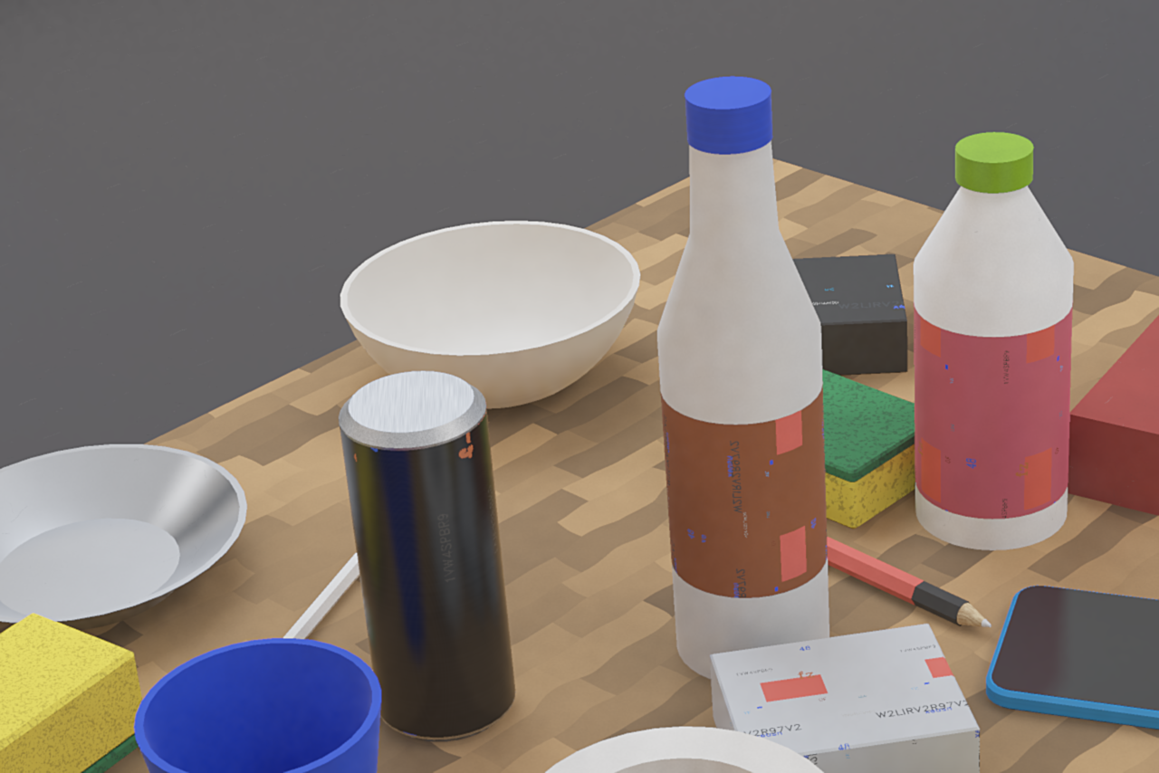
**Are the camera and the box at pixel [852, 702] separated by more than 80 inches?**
no

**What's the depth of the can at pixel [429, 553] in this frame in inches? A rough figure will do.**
35 inches

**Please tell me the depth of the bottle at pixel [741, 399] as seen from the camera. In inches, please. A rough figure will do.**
35 inches

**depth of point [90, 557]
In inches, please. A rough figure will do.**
41 inches

